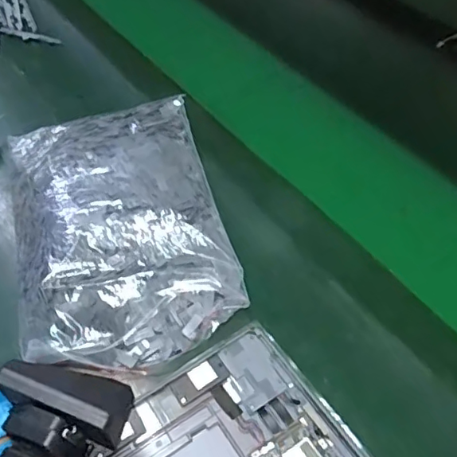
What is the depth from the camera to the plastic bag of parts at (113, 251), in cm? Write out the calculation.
Edge pixels: (142, 104), (142, 375)
Real size across the view ≈ 24.4 cm
Apparent size = 375 − 104 = 271 px
Focal length ≈ 540 px
Distance from the camera = focal length × real size ÷ apparent size = 540 × 24.4 ÷ 271 = 48.6 cm
